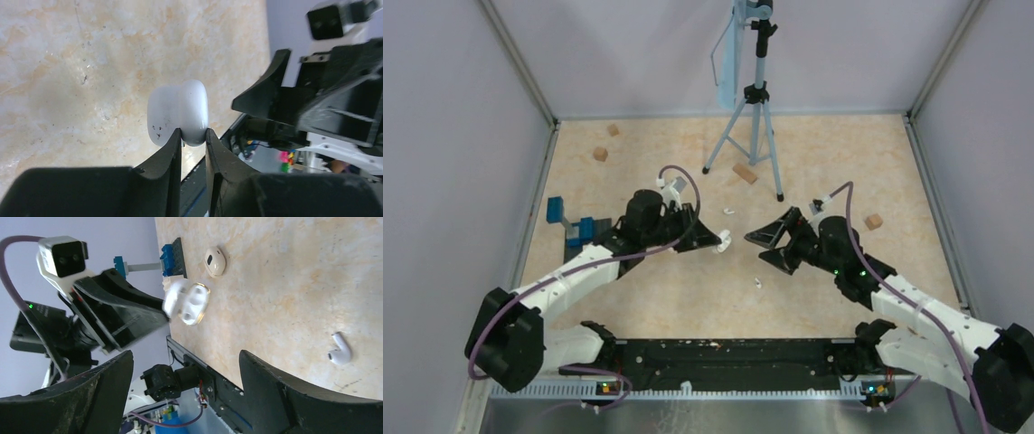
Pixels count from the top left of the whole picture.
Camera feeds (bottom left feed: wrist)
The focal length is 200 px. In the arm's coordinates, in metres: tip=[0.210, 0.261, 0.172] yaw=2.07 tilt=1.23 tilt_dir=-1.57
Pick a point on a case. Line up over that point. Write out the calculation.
Case: at (195, 305)
Spot straight below the gripper: (326, 324)
Offset right in the image: about -0.065 m
Offset up in the image: about 0.016 m
Image right, in the arm's axes = (cos(yaw), sin(yaw)) = (cos(2.07), sin(2.07)) = (-0.479, 0.878)
Image up, in the arm's axes = (-sin(yaw), cos(yaw)) = (-0.878, -0.479)
Move = offset right * image right + offset up * image up = -0.065 * (-0.479, 0.878) + 0.016 * (-0.878, -0.479) = (0.017, -0.065) m
Target = tip + move = (0.210, 0.261) + (0.017, -0.065) = (0.227, 0.196) m
Length of the move = sqrt(0.017^2 + (-0.065)^2) = 0.067 m
Already lined up (within 0.02 m)? 0.067 >= 0.02, so no
